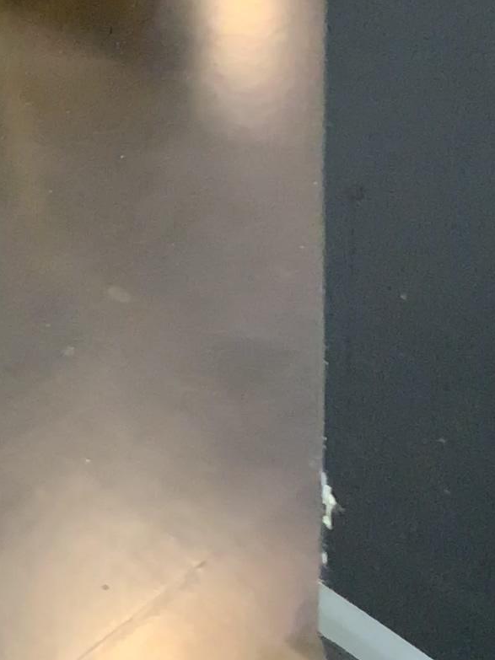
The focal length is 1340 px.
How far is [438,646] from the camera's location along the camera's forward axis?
4.86ft

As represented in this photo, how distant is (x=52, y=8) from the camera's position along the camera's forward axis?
3082 mm

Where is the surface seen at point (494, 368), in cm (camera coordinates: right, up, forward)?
(22, -3, 121)

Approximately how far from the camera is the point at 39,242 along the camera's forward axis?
2.33 meters

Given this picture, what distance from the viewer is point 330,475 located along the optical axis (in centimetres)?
146

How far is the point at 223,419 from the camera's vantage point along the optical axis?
76.5 inches

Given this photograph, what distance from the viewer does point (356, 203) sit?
124cm

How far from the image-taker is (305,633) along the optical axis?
5.35ft

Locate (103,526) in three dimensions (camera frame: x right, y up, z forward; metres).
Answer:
(-0.19, -0.26, 1.78)

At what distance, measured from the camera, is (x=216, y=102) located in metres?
2.70

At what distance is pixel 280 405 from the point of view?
1965 mm
